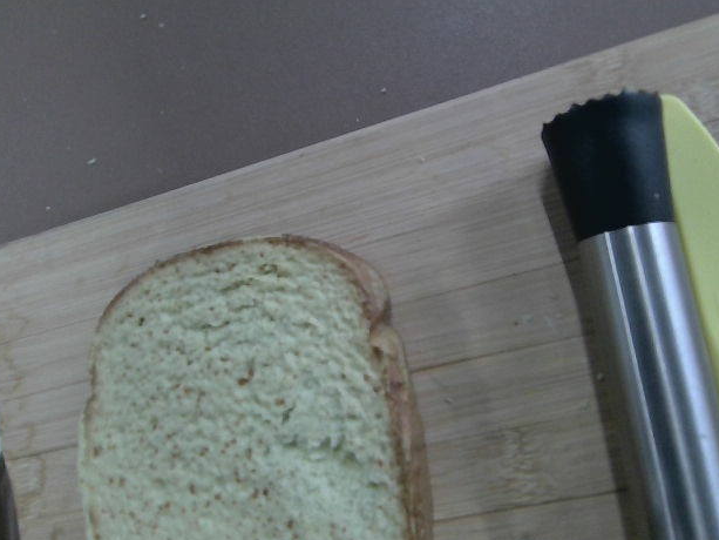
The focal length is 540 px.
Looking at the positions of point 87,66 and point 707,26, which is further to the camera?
point 87,66

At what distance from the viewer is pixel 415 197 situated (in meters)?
0.184

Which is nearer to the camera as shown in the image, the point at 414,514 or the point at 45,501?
the point at 414,514

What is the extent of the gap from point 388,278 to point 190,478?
0.089m

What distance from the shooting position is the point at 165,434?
0.173 metres

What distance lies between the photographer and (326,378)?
0.536 ft

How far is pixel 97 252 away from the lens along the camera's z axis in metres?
0.211

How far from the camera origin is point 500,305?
17.2 centimetres

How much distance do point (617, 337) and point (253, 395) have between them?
10.6cm

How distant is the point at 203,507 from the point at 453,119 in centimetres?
14.9

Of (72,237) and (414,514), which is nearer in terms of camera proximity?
(414,514)

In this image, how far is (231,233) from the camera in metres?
0.198

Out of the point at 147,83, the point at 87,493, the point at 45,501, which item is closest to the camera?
the point at 87,493

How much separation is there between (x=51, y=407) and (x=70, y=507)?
0.122 feet

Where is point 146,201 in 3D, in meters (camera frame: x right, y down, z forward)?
(-0.082, -0.026, 0.210)

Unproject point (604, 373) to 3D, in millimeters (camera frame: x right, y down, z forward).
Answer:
(74, 31, 162)

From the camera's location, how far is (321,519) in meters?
0.158

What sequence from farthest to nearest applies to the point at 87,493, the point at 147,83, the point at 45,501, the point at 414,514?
the point at 147,83 > the point at 45,501 > the point at 87,493 > the point at 414,514

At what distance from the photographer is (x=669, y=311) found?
13.9cm

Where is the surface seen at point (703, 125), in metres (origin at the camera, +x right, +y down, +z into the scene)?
(0.106, -0.045, 0.165)

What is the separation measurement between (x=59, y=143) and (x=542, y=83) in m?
0.207

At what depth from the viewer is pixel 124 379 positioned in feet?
0.588

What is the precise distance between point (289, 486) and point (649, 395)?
10.3 centimetres
